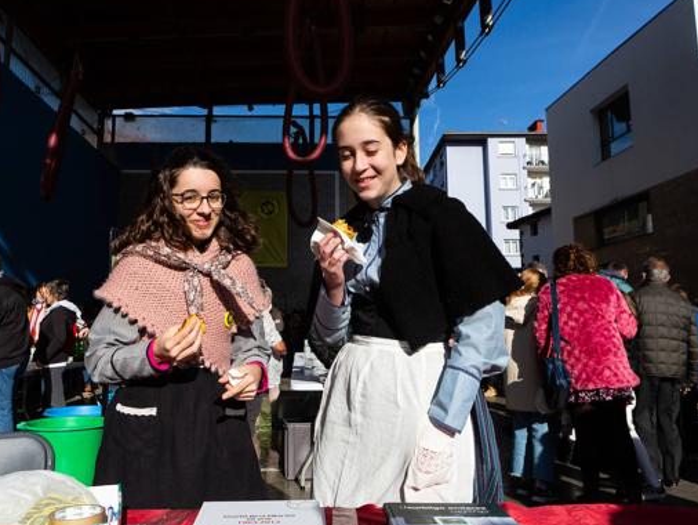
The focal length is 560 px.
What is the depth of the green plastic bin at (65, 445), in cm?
180.2
